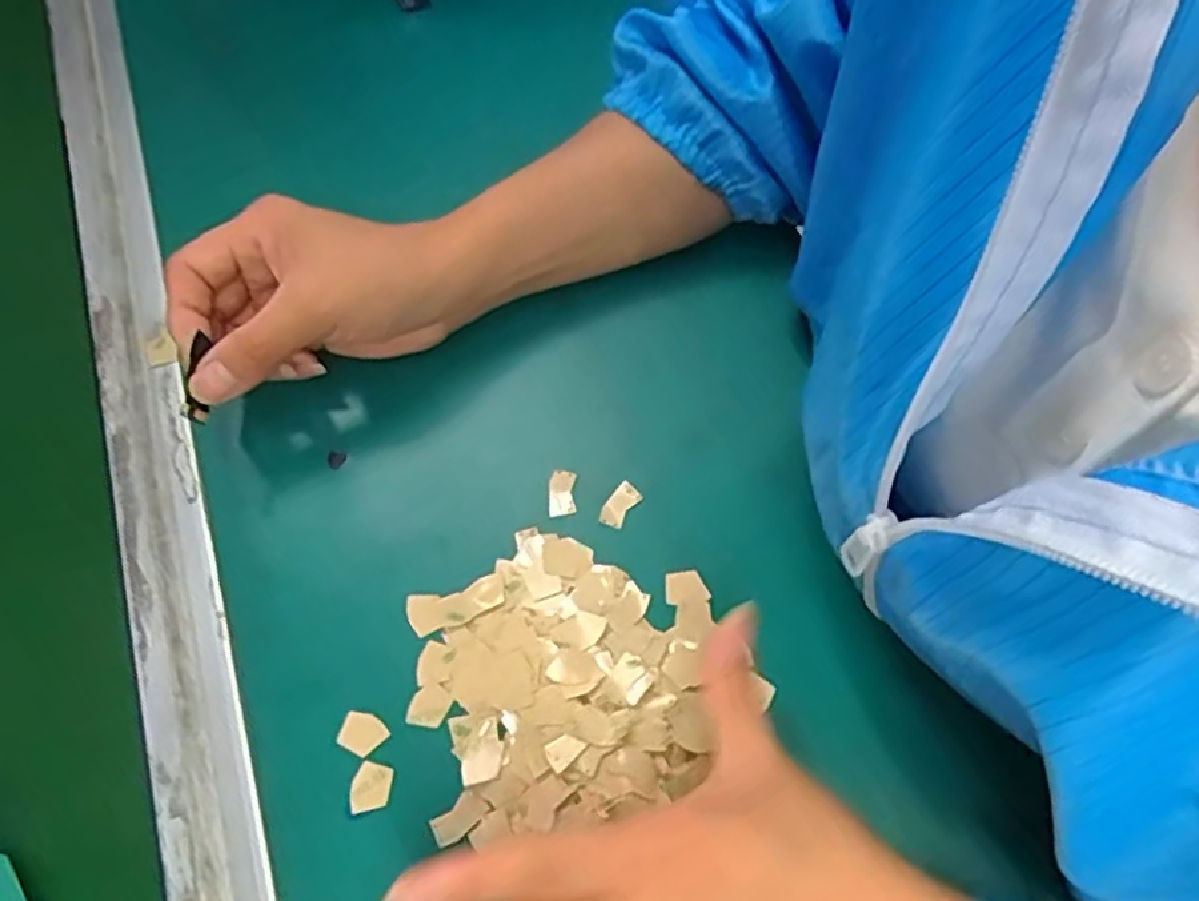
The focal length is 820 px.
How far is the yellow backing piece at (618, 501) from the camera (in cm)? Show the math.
Edge pixels: (634, 486), (605, 525)
Actual size ≈ 2.1 cm
Apparent size = sqrt((634 - 605)^2 + (525 - 486)^2) = 49 px
Distance = focal length * actual size / apparent size = 820 * 2.1 / 49 = 35.1 cm
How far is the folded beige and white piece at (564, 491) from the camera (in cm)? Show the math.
Edge pixels: (562, 469), (561, 517)
Actual size ≈ 2.0 cm
Apparent size = sqrt((562 - 561)^2 + (517 - 469)^2) = 48 px
Distance = focal length * actual size / apparent size = 820 * 2.0 / 48 = 34.2 cm
